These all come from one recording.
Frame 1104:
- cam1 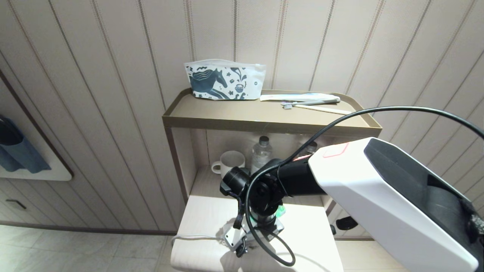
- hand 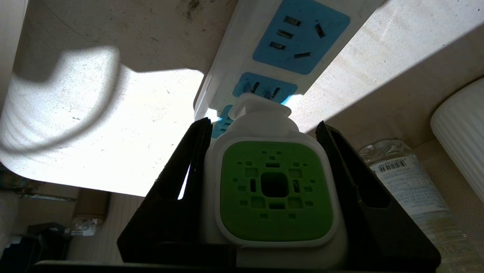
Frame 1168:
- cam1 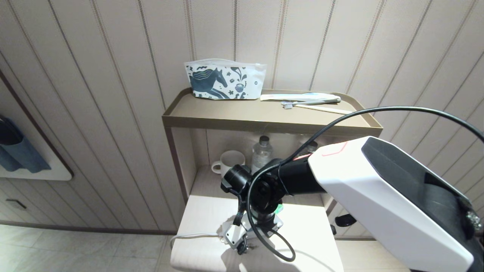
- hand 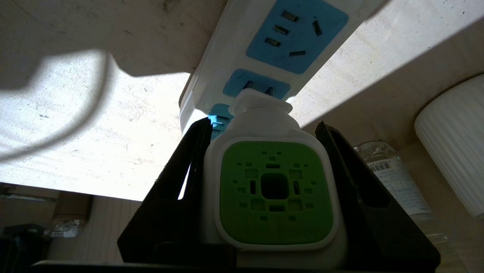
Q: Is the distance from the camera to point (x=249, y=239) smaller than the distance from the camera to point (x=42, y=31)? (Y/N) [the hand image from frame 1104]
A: Y
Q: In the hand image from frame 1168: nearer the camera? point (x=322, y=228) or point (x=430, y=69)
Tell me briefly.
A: Of point (x=322, y=228) and point (x=430, y=69), the shallower in depth is point (x=322, y=228).
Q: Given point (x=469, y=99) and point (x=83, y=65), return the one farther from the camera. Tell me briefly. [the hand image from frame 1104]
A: For point (x=469, y=99) versus point (x=83, y=65), the deeper object is point (x=469, y=99).
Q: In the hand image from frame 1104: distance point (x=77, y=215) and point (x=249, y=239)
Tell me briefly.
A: The distance separating point (x=77, y=215) and point (x=249, y=239) is roughly 1.623 m.
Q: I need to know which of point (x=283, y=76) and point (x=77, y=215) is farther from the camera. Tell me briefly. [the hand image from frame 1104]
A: Between point (x=77, y=215) and point (x=283, y=76), the one that lies farther from the camera is point (x=77, y=215).
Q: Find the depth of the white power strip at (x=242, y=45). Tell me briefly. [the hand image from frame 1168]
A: The white power strip at (x=242, y=45) appears at a camera distance of 0.115 m.
